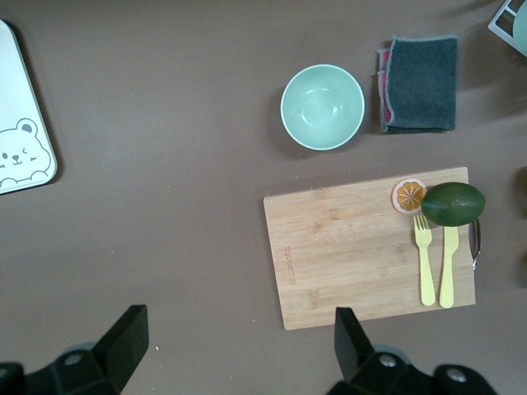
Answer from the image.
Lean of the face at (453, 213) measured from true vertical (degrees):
72 degrees
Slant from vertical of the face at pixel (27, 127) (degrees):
90 degrees
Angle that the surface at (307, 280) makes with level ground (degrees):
1 degree
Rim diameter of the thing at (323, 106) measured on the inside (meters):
0.110 metres
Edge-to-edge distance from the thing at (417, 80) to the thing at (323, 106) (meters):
0.035 metres
